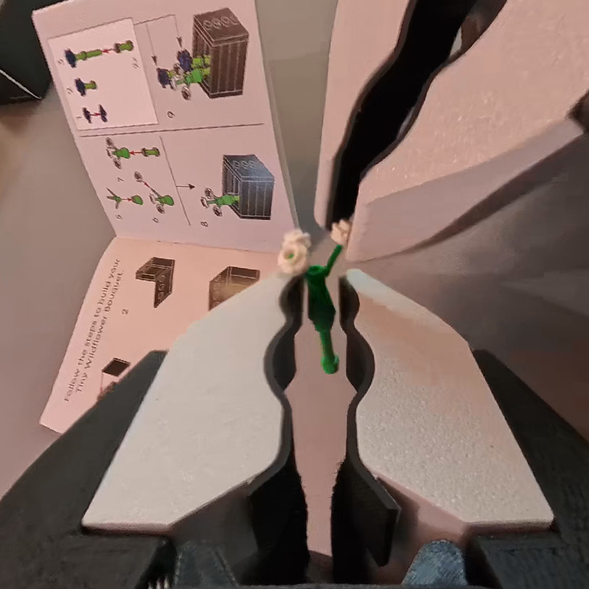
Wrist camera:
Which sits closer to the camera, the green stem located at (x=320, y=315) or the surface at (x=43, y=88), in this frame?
Pretty sure it's the green stem located at (x=320, y=315).
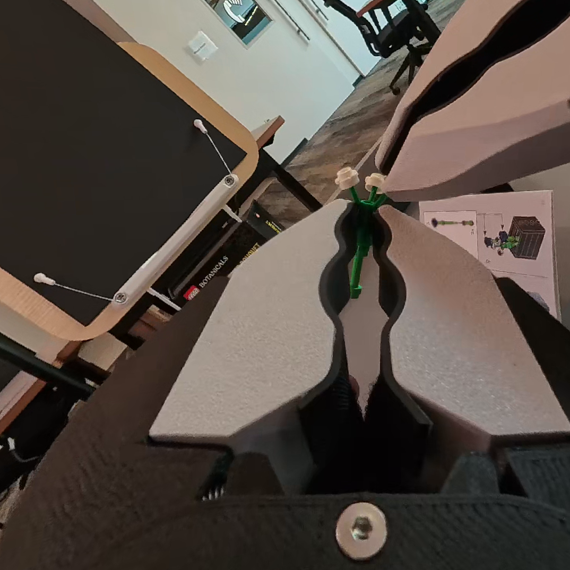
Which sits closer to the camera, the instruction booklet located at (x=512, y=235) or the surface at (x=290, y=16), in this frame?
Pretty sure it's the instruction booklet located at (x=512, y=235).
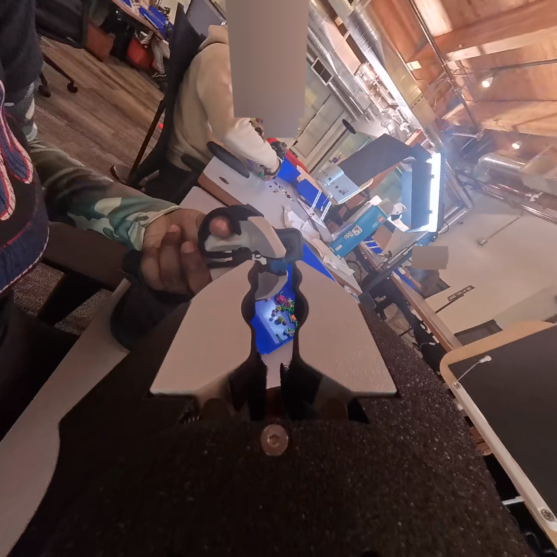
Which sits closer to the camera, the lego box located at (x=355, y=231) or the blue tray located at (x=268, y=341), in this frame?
Pretty sure it's the blue tray.
